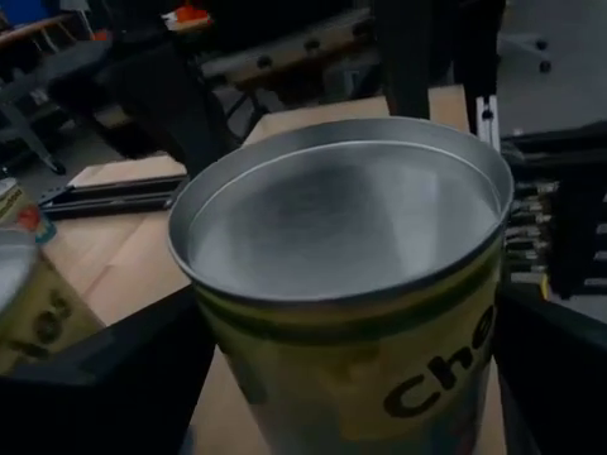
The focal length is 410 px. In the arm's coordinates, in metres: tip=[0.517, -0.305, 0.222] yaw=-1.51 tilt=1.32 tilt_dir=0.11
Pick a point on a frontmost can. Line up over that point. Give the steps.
Frontmost can: pixel (344, 254)
Going straight down, the gripper lands at: (359, 303)
Gap right in the picture ≈ 0.000 m
Gap up in the picture ≈ -0.007 m (as if seen from straight overhead; perspective puts the point's pixel above the landing spot)
Picture right, in the arm's axes = (cos(yaw), sin(yaw)) = (cos(-1.51), sin(-1.51)) = (0.061, -0.998)
Picture up, in the arm's axes = (-sin(yaw), cos(yaw)) = (0.998, 0.061)
Move = gap right · picture right + gap up · picture up = 0.000 · (0.061, -0.998) + (-0.007) · (0.998, 0.061) = (-0.007, 0.000) m
New position = tip + move = (0.517, -0.305) + (-0.007, 0.000) = (0.510, -0.305) m
Distance to move = √((-0.007)² + 0.000²) = 0.007 m
Lined up before the move (within 0.02 m)? 0.007 < 0.02, so yes
